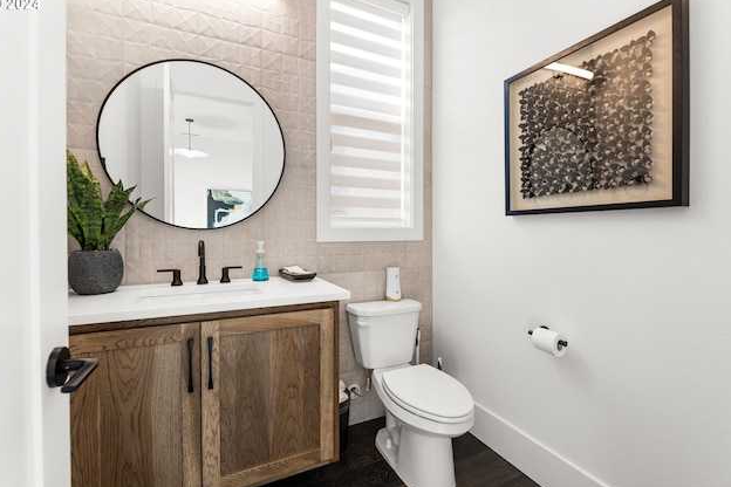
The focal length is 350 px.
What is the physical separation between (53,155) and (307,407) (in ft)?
4.00

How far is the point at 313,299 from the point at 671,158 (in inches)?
51.2

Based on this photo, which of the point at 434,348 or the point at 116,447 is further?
the point at 434,348

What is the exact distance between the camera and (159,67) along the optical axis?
1.60 m

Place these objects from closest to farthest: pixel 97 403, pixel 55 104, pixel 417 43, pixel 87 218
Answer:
pixel 55 104, pixel 97 403, pixel 87 218, pixel 417 43

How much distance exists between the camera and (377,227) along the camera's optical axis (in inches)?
82.7

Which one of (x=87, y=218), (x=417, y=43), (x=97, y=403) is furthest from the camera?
(x=417, y=43)

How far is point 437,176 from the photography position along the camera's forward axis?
87.2 inches

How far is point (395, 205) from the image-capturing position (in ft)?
7.28

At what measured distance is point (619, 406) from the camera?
131 centimetres

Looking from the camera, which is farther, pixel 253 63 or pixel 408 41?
pixel 408 41

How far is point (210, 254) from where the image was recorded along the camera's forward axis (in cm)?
170

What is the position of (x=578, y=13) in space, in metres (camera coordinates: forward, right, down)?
(1.41, 0.84, -0.91)

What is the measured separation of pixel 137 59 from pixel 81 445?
5.02ft

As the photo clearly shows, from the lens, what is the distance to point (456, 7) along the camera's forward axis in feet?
6.66

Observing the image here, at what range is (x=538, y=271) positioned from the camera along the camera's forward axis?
160 cm

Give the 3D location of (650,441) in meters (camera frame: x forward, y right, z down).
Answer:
(1.22, 0.98, 0.68)

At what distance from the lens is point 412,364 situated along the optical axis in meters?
2.07

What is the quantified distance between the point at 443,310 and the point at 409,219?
0.60 meters

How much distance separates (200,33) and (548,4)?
157 cm

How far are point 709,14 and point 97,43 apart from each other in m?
2.21

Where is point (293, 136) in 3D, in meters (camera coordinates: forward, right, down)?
(1.89, -0.38, -0.57)

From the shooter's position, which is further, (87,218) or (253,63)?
(253,63)
